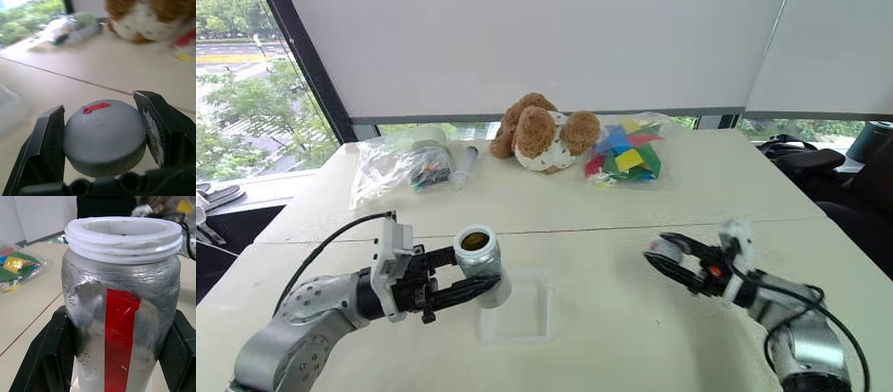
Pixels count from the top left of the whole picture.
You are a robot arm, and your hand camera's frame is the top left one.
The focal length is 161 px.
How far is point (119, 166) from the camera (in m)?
0.07
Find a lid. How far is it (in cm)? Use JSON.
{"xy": [104, 136], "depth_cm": 7.7}
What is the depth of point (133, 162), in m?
0.07
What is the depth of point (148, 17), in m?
0.30
